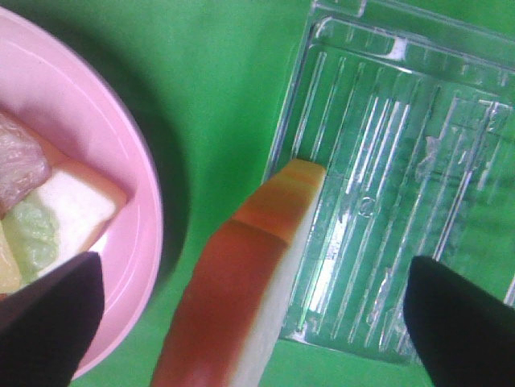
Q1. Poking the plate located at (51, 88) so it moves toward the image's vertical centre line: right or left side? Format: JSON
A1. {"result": "left"}

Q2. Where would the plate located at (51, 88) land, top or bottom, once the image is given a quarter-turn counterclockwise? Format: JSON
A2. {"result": "bottom"}

